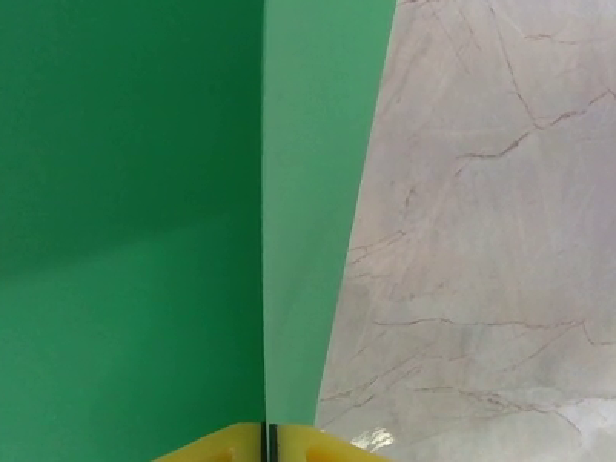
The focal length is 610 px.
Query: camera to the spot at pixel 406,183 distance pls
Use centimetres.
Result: Around 16.5 cm.
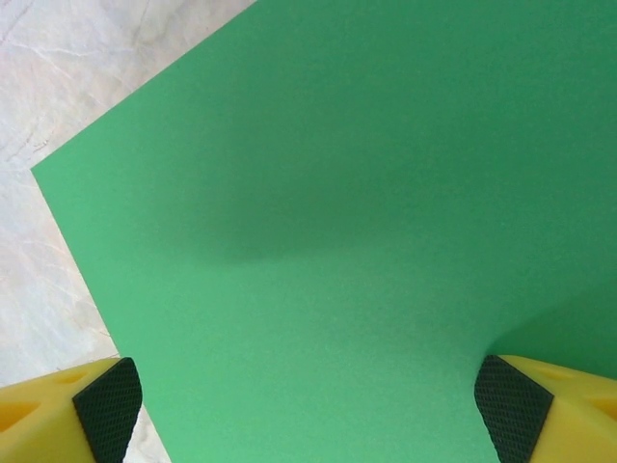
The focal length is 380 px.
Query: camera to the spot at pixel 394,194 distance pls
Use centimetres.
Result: Around 8.9 cm.
